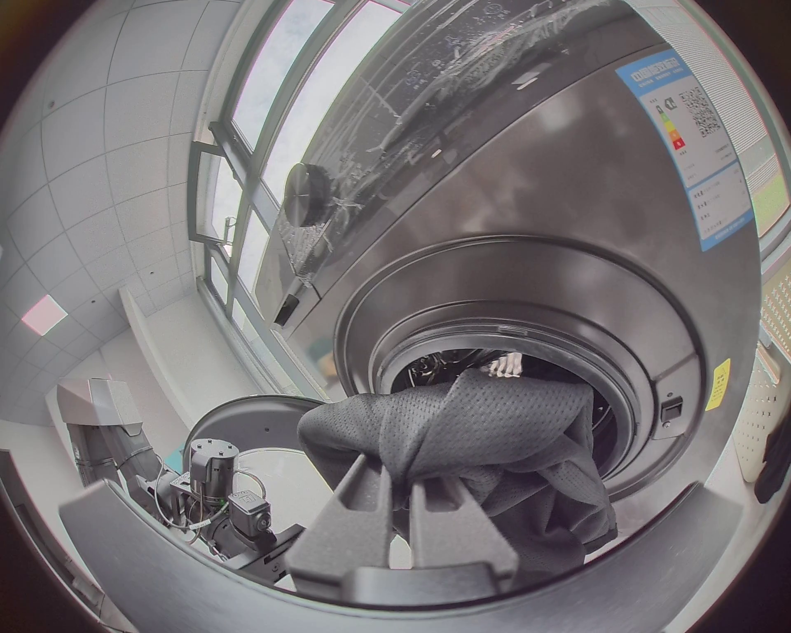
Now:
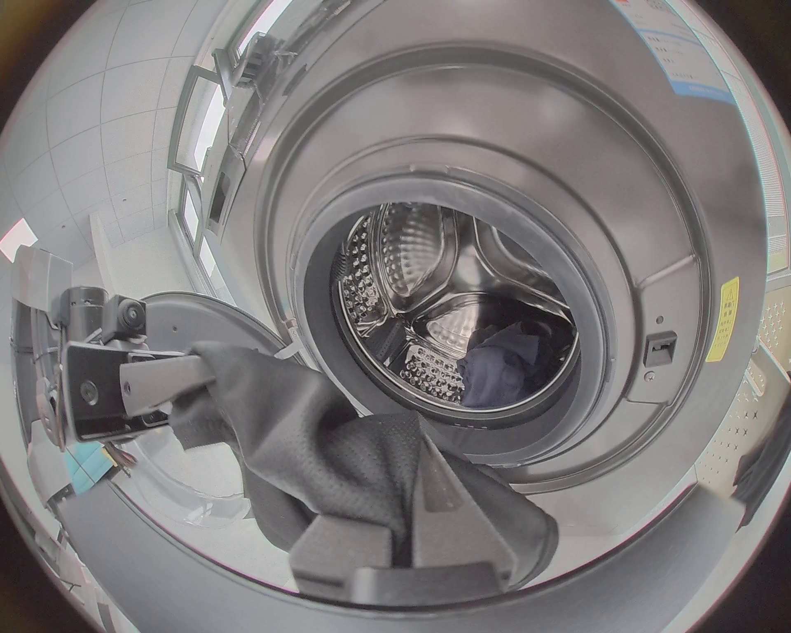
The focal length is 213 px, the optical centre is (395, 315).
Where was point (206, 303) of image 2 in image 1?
[292, 402]
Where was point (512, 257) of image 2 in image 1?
hidden
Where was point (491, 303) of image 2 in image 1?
hidden
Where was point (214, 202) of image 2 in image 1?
[279, 314]
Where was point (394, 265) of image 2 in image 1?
hidden
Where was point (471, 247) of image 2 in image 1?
hidden
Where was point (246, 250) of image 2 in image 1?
[322, 356]
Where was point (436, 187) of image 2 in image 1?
[515, 343]
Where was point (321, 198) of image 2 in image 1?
[408, 334]
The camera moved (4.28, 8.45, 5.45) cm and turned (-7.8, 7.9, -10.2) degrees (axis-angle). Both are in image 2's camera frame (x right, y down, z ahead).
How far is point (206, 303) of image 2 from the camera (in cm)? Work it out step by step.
In image 1: (292, 402)
Lens distortion: too large to triangulate
Estimated depth: about 23.8 cm
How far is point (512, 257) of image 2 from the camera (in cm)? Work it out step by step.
In image 1: hidden, so can't triangulate
Estimated depth: about 34.8 cm
